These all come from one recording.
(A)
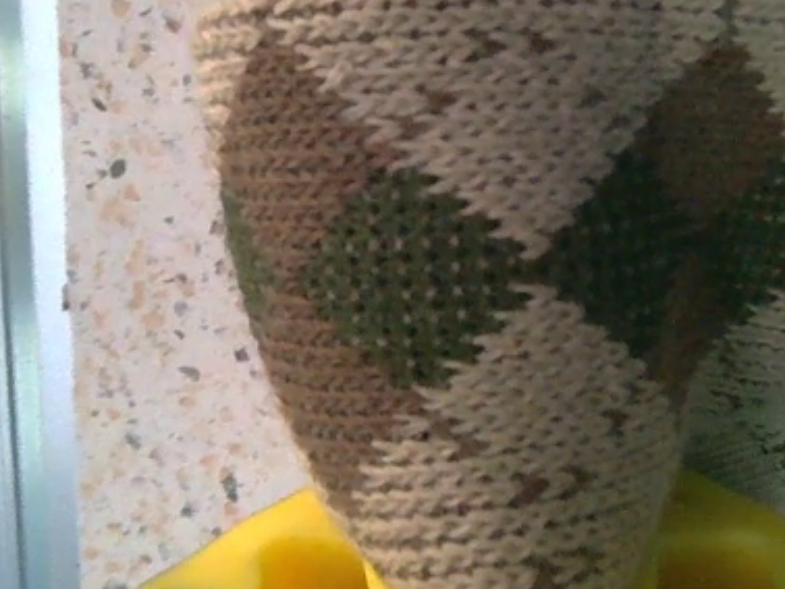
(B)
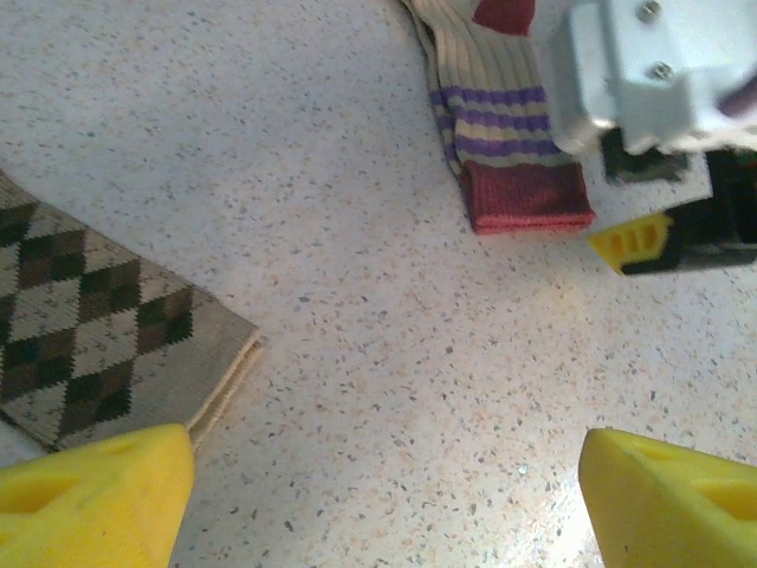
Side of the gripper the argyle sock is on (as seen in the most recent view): left
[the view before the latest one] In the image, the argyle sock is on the right.
